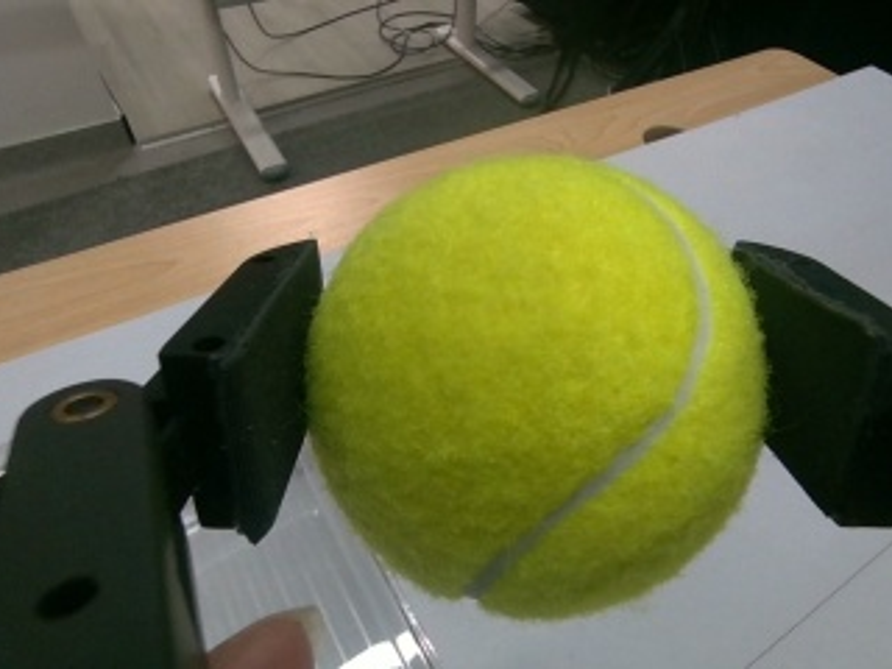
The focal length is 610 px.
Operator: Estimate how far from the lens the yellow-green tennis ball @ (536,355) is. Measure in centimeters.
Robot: about 7.7 centimeters
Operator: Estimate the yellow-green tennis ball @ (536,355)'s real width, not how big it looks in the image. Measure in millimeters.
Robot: about 68 millimeters
